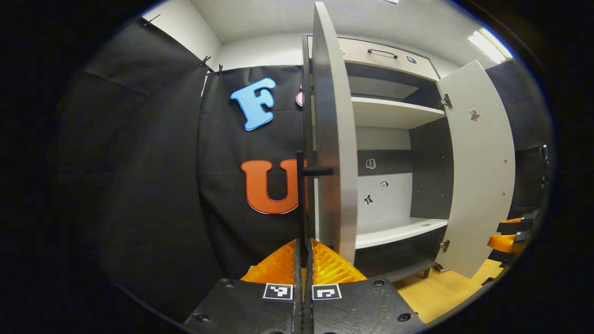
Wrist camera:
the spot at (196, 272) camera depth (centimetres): 45.8
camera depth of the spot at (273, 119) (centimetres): 74.5
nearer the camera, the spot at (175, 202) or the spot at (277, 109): spot at (175, 202)
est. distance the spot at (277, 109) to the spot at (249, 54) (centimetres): 56.2
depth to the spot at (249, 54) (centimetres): 80.8
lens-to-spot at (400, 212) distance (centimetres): 62.9
